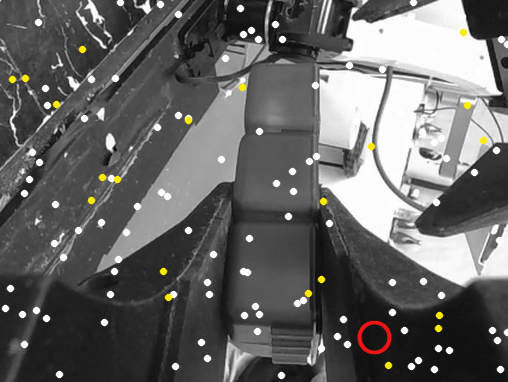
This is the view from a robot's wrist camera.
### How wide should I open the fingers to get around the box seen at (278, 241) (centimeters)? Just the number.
2

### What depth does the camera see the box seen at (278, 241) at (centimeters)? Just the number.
12

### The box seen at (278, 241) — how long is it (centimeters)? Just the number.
9

